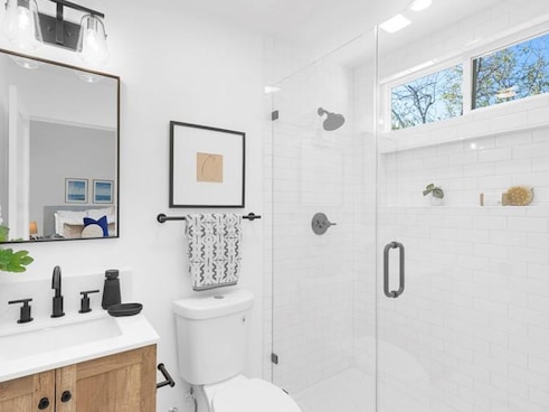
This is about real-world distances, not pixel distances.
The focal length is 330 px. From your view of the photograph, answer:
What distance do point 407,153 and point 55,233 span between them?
5.78 ft

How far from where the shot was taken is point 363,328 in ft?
6.14

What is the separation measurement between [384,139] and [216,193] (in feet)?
3.15

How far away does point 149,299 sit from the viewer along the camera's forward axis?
63.7 inches

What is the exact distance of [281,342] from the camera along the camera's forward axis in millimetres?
2095

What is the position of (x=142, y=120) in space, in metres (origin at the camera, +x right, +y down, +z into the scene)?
(-0.67, -0.43, 1.61)

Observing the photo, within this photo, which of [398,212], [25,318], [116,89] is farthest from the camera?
[398,212]

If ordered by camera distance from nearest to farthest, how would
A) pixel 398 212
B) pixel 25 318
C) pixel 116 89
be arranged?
pixel 25 318 → pixel 116 89 → pixel 398 212

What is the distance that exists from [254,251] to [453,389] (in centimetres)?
127

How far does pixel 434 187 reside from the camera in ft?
5.97

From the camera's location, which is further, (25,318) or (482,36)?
(482,36)

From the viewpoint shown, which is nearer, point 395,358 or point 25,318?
point 25,318

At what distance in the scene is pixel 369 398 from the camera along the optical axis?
1.79 meters

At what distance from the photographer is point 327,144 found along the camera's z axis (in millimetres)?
1931

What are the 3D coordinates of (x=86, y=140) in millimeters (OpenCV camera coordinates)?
(-863, -299, 1437)

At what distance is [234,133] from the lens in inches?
76.2

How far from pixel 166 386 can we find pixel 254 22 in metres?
2.13

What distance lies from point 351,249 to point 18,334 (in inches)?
63.1

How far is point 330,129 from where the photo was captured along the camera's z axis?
75.4 inches

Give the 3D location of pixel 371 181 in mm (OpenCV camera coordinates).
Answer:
(516, -128, 1793)

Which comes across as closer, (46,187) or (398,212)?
(46,187)

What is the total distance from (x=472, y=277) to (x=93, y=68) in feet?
6.98

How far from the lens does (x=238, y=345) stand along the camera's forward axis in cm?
170
